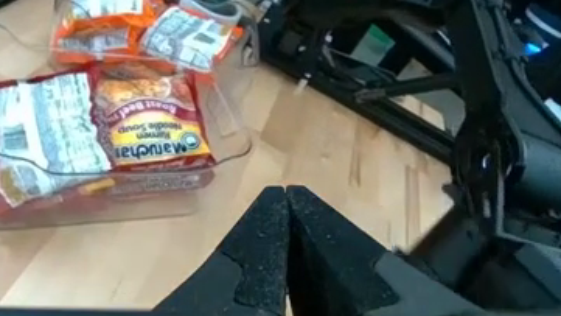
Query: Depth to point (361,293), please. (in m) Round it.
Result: approximately 0.06 m
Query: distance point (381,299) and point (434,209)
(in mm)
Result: approximately 764 mm
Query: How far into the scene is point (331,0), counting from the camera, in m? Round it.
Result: approximately 0.72 m
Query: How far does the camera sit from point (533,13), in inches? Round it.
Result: approximately 124 in
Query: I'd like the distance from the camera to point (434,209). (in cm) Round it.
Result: approximately 79 cm
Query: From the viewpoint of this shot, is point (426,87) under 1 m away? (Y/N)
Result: Y
